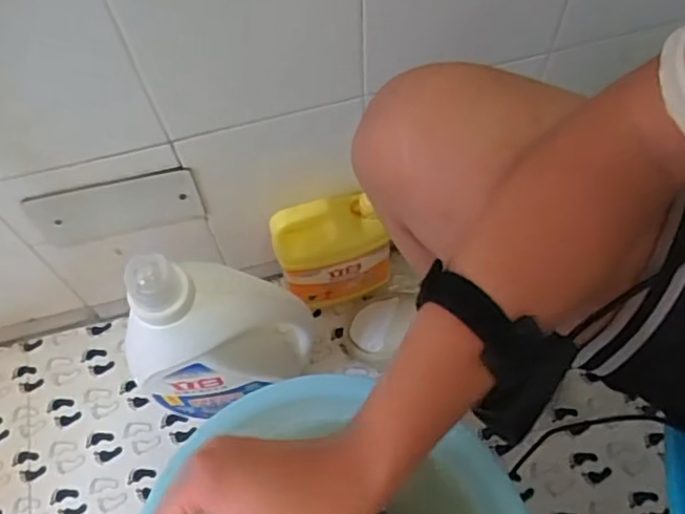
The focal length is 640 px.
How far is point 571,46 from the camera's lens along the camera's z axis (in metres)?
0.680

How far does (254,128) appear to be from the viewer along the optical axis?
2.184 feet

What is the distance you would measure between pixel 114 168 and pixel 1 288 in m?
0.275

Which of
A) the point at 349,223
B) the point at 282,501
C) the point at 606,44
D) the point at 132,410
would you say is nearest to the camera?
the point at 282,501

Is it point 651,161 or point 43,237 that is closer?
point 651,161

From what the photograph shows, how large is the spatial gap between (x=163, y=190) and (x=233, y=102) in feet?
0.478

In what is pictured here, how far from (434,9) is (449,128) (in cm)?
23.3

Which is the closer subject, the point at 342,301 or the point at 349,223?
the point at 349,223

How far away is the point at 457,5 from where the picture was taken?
23.70 inches

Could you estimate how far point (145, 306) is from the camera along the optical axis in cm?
59.1

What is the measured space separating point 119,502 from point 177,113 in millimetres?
518

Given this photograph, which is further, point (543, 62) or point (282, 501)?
point (543, 62)

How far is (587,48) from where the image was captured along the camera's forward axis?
2.252ft

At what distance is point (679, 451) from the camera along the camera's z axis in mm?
570

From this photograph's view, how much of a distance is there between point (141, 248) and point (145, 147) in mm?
200

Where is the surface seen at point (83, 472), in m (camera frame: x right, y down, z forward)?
(-0.343, 0.285, 0.843)

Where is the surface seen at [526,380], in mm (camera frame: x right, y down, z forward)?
(110, 74, 387)

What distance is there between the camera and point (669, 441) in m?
0.580

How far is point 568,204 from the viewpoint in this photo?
0.363 meters

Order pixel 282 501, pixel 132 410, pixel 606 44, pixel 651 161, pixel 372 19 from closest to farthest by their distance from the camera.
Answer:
pixel 282 501 → pixel 651 161 → pixel 372 19 → pixel 606 44 → pixel 132 410

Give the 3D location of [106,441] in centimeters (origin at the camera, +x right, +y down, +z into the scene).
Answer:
(-31.9, 24.9, 86.2)

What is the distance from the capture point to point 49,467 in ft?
2.778

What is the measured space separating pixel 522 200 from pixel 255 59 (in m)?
0.336
